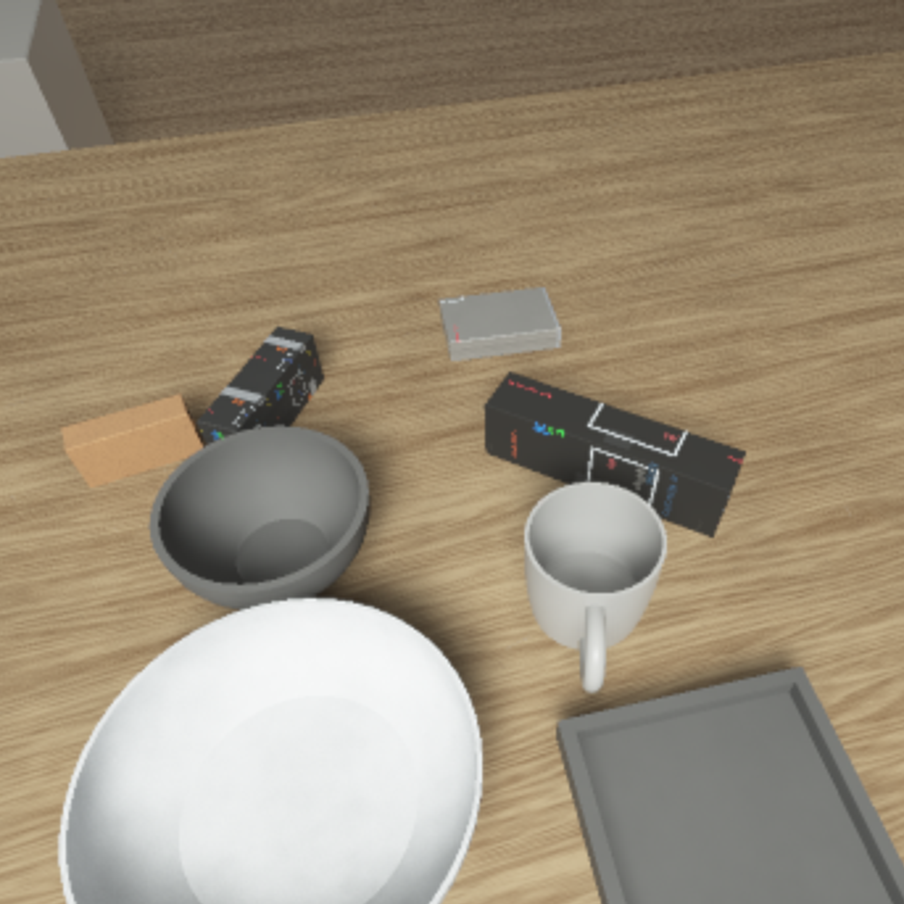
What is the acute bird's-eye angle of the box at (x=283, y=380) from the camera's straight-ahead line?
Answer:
25°
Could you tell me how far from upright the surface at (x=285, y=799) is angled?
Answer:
90°
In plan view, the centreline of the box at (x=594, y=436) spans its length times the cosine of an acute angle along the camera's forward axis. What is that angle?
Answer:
57°
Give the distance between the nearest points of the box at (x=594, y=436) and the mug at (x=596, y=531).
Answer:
4 cm
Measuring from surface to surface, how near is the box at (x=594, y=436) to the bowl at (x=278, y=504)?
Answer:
9 cm
